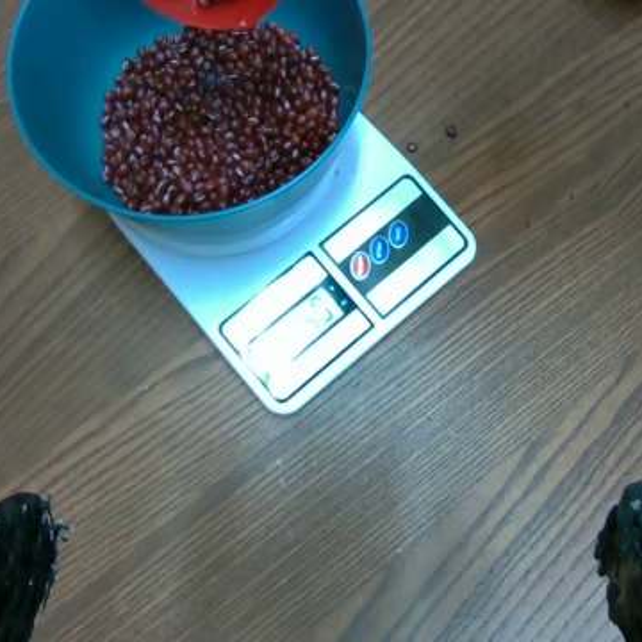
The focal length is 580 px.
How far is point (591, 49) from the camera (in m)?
0.381
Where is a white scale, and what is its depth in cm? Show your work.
Pixel: (295, 288)
Opposite edges: (196, 320), (399, 151)
Size in the image = √((399 - 196)² + (320 - 151)²) = 264 px
Real size ≈ 15.3 cm
Depth = focal length · real size / size in the image = 580 · 15.3 / 264 = 33.6 cm
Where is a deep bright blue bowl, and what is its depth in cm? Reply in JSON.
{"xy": [77, 36], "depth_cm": 29.9}
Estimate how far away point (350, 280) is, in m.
0.329
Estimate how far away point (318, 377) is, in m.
0.320
